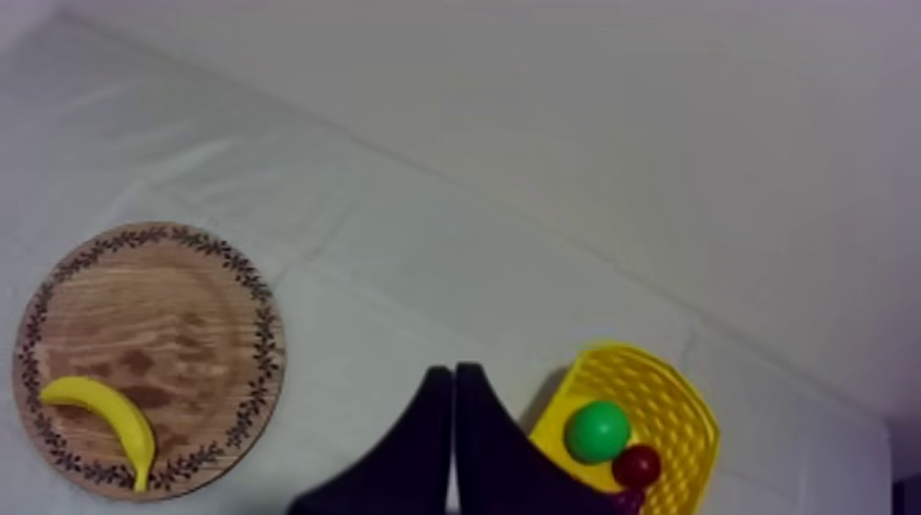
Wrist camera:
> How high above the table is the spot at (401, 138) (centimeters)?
2.2
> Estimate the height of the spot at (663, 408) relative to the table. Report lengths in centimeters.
5.5
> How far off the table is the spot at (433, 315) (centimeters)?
0.0
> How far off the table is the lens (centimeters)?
49.6
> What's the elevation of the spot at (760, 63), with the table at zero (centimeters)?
31.0
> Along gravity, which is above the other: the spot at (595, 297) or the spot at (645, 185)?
spot at (645, 185)
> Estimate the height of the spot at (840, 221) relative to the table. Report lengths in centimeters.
21.5
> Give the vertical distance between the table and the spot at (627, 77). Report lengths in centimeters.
22.1
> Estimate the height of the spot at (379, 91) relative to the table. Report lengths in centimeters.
7.0
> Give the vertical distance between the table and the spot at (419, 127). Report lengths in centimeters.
4.7
